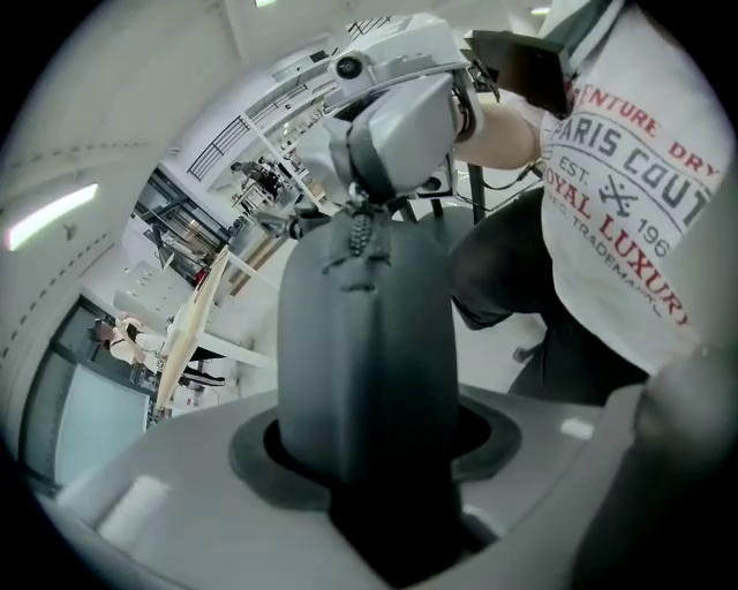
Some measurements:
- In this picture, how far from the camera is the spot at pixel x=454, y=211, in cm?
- About 91.2 cm from the camera.
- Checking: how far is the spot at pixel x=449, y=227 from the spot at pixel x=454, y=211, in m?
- Roughly 0.160 m.
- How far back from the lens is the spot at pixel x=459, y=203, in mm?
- Close to 1027 mm.
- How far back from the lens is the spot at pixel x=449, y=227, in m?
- It's about 0.855 m away.
